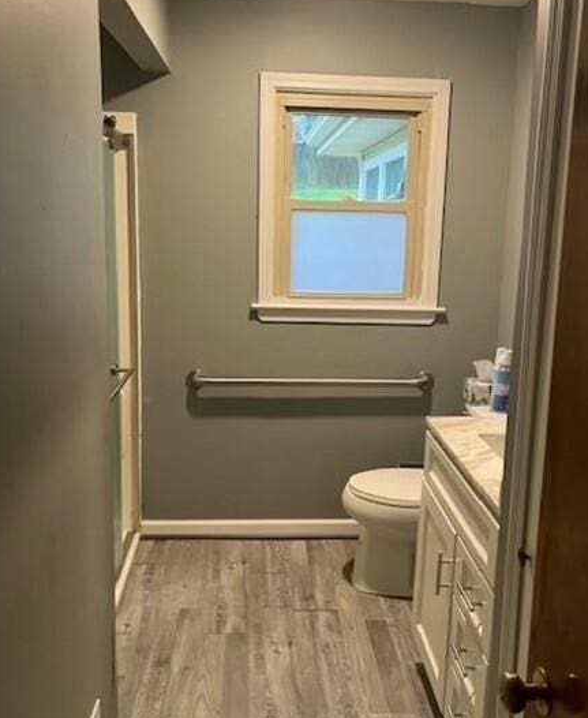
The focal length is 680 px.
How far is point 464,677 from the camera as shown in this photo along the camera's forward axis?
1.82 metres

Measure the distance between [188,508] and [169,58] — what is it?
2.02m

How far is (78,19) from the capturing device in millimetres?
1298

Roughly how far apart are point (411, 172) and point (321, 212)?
1.45 feet

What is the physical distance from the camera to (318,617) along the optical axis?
2.69 meters

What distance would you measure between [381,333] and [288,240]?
61 cm

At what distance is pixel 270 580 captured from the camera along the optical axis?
295 cm

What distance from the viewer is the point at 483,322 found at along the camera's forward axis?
316 cm

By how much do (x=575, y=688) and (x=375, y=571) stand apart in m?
2.05

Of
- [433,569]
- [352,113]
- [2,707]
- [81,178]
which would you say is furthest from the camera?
[352,113]

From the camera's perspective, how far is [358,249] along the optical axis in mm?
3102

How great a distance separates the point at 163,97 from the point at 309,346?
1259 mm

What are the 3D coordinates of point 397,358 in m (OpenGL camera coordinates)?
(0.49, 0.00, -3.18)

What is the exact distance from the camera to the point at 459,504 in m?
1.94

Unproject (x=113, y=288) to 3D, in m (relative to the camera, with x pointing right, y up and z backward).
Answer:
(-0.73, 0.29, -2.75)

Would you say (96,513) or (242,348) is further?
(242,348)

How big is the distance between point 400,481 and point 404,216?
1178mm

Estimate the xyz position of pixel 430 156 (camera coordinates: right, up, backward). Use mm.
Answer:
(605, 898, -2972)

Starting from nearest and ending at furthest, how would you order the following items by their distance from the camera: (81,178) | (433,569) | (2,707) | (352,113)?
1. (2,707)
2. (81,178)
3. (433,569)
4. (352,113)

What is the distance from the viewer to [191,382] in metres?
3.14

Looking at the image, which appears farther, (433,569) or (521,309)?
(433,569)

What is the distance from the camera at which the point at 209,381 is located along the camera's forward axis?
3.12m
